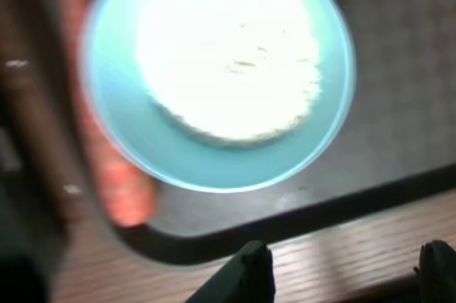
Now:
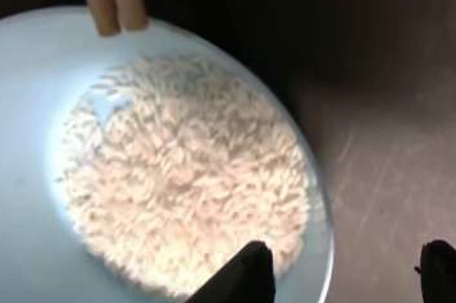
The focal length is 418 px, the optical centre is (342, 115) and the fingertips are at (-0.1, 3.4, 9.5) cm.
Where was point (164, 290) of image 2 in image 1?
[210, 133]
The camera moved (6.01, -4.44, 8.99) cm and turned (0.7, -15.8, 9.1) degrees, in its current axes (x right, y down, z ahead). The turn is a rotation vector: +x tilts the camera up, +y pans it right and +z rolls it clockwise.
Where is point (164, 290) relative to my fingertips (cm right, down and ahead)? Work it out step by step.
Match in image 1: (210, 133)
Lens distortion: small
Without the rotation = (210, 133) rotated by (-0.7, 15.8, -9.1) degrees = (334, 148)
Shift in x = 334 - 164 = 170 px
Pixels from centre = 334 - 342 = -8 px
Depth = (focal length * move right - pixels from centre * move ahead) / shift = (418 * 6.01 - (-8) * 8.99) / 170 = (2512.18 - (-71.92)) / 170 = 2584.1 / 170 = 15.2 cm
Right of the camera = (x - centre x) * depth / focal length = (164 - 342) * 15.2 / 418 = -6.5 cm
Down from the camera = (y - centre y) * depth / focal length = (290 - 115) * 15.2 / 418 = 6.4 cm
Offset = (right, down, depth) - fingertips = (-6.5, 6.4, 15.2) - (-0.1, 3.4, 9.5) = (-6.4, 3.0, 5.7) cm
Between the fingers? no
